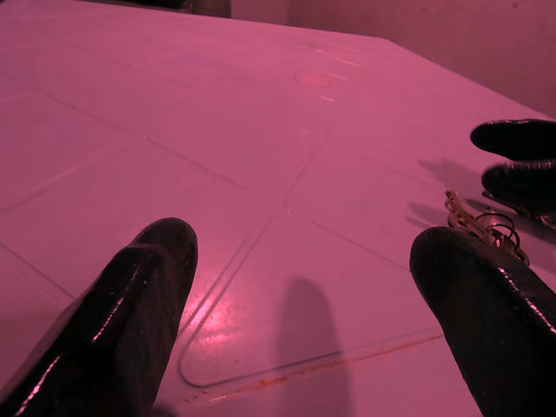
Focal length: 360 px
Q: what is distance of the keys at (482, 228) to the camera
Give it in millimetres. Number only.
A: 215
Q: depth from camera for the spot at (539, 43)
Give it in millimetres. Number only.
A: 826
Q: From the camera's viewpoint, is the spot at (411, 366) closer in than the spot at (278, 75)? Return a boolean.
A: True
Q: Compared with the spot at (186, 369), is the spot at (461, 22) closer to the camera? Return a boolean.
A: False
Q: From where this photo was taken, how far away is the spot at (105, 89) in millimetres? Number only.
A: 305
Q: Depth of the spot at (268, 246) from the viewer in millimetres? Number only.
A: 175
